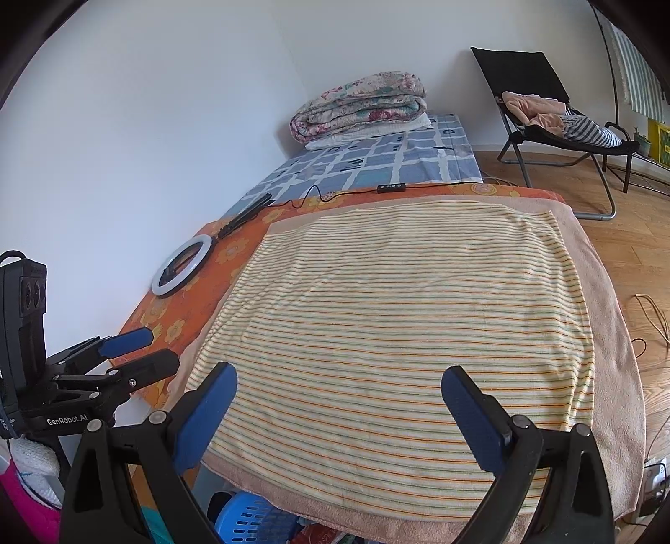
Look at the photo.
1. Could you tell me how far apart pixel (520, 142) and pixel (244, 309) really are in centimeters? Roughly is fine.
Approx. 118 cm
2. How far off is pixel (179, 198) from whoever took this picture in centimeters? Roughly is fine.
Approx. 81 cm
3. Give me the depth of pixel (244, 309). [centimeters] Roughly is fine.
Approx. 42 cm
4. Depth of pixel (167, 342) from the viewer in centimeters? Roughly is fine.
Approx. 47 cm
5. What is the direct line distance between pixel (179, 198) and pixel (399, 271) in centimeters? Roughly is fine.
Approx. 90 cm
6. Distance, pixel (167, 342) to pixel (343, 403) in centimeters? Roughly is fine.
Approx. 43 cm
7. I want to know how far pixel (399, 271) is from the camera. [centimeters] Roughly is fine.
Approx. 36 cm
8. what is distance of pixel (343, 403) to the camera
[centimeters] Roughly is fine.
Approx. 26 cm
